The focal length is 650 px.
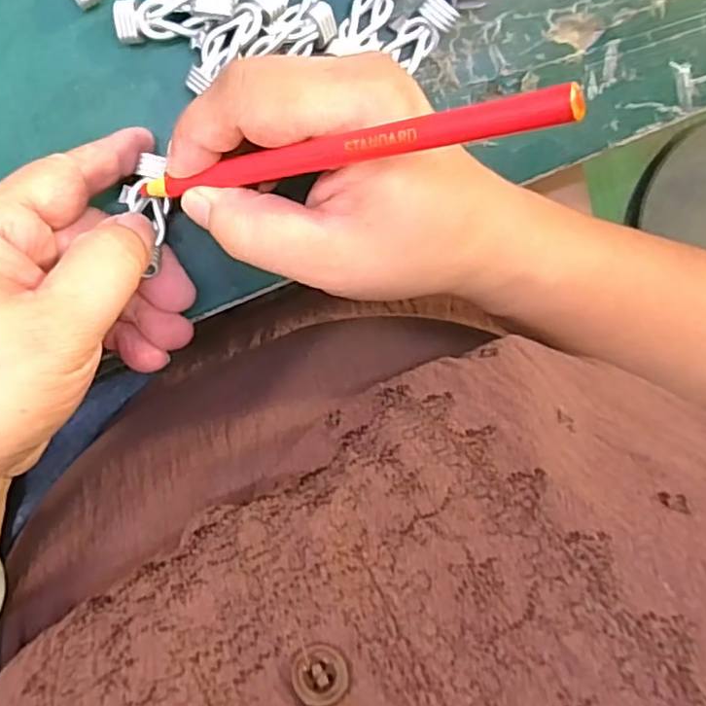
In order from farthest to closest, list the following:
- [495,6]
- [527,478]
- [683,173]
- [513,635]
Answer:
[683,173] → [495,6] → [527,478] → [513,635]

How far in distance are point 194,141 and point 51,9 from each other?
0.322ft

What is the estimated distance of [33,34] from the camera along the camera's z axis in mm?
214

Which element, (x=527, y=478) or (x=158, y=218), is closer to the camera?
(x=527, y=478)

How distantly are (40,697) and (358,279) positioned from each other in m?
0.137

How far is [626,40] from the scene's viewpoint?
0.260 metres

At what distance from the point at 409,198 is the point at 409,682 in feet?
0.386

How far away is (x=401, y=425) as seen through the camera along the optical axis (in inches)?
7.93

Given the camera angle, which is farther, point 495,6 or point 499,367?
point 495,6

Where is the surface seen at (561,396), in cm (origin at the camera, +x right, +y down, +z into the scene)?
(5.9, 1.0, 20.5)

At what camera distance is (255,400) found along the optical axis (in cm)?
27.4

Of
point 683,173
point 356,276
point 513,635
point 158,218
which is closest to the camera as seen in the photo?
point 513,635

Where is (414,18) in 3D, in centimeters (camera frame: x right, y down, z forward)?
(2.3, -12.8, 23.7)

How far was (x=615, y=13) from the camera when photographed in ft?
0.840

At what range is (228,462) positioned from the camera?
0.839ft

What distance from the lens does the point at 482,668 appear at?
0.504 ft

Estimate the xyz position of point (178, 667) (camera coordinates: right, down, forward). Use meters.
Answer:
(-0.042, 0.072, 0.161)

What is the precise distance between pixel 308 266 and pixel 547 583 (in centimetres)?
9.9

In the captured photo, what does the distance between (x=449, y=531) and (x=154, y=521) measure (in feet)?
0.415

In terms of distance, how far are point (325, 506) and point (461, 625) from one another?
0.043 metres

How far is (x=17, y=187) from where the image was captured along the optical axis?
0.182 metres

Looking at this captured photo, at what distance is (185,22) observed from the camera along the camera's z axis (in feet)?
0.712

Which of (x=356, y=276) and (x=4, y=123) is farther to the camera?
(x=4, y=123)
